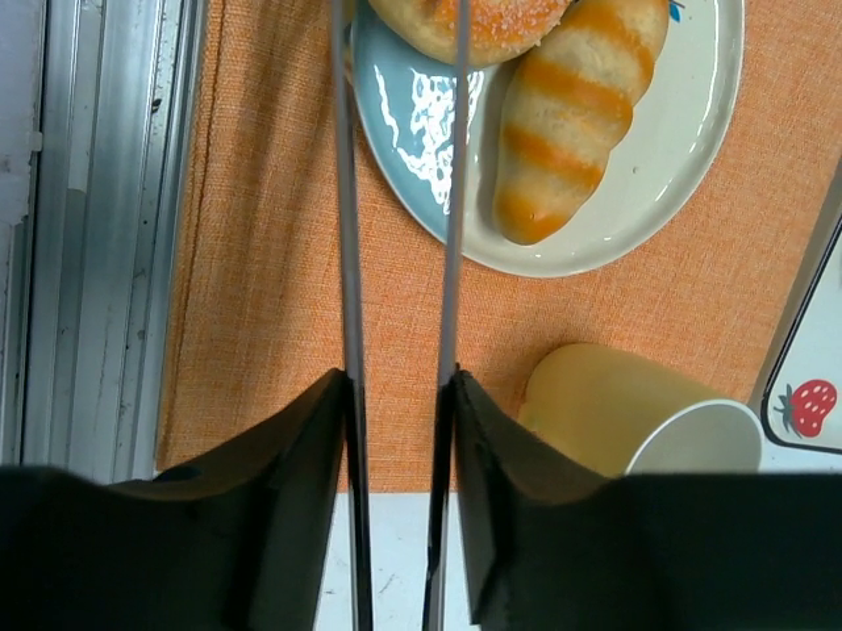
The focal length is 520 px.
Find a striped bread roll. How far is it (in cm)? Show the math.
Pixel: (576, 86)
Edge pixels: (511, 84), (624, 136)
Size in the image = sqrt((624 - 511)**2 + (136 - 84)**2) = 124 px
Real size ~ 5.5 cm
Depth = focal length * real size / size in the image = 520 * 5.5 / 124 = 23.1 cm
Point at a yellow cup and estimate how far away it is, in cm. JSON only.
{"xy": [615, 410], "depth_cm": 23.0}
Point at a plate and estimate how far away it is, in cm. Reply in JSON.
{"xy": [665, 157], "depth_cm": 27.8}
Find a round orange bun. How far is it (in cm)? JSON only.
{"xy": [507, 26], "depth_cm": 20.4}
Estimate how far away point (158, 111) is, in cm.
22.8
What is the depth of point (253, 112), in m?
0.217
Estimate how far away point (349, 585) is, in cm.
31.7
